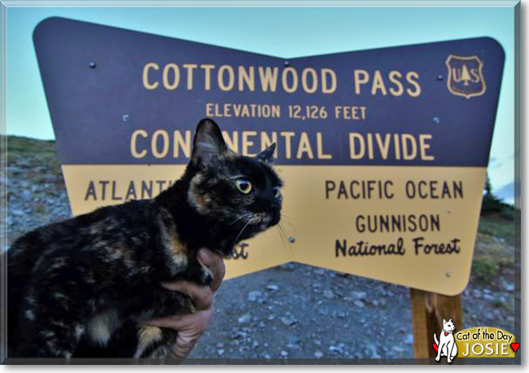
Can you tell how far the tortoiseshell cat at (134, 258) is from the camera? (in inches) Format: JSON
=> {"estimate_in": 15.9}
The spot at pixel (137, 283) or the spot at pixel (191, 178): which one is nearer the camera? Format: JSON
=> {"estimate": "spot at pixel (137, 283)"}
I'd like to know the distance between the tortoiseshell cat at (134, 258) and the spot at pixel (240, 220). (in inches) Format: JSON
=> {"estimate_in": 5.0}
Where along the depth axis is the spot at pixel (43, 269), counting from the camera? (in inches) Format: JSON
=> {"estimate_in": 15.3}
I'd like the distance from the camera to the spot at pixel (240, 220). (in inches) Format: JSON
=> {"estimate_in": 17.5}
